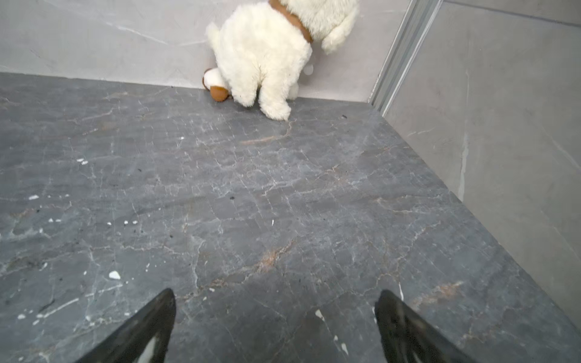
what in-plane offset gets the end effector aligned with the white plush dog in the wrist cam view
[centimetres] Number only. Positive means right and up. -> -2.8, +12.2
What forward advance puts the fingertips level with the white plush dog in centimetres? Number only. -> 27.3
